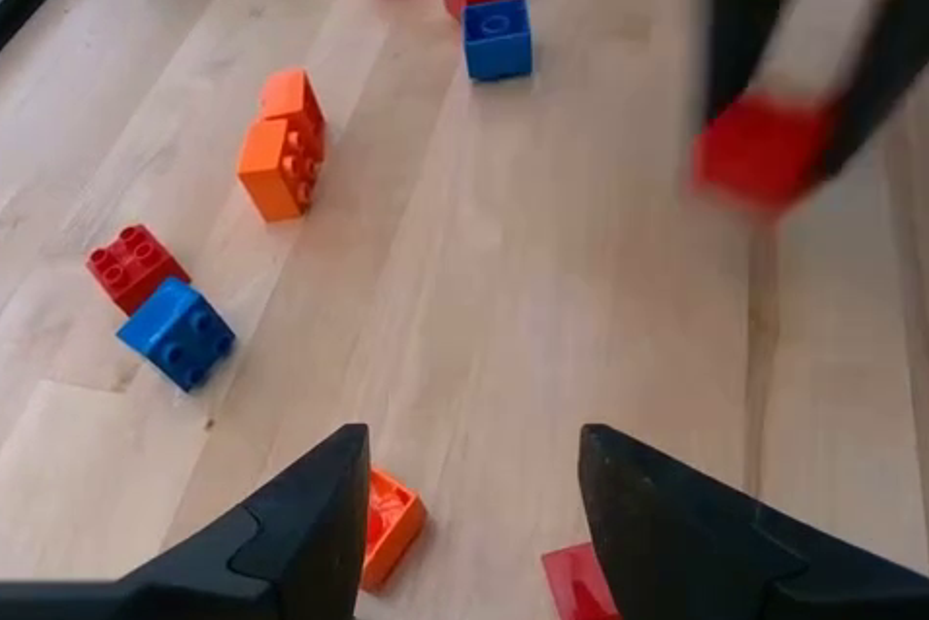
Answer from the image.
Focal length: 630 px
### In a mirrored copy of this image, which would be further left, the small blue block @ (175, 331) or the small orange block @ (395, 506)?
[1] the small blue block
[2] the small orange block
[2] the small orange block

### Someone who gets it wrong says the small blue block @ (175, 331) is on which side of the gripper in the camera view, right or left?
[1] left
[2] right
[2] right

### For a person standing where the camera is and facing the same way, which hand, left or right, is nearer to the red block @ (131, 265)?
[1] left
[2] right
[1] left

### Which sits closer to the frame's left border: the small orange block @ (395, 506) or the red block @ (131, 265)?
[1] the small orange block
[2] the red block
[2] the red block

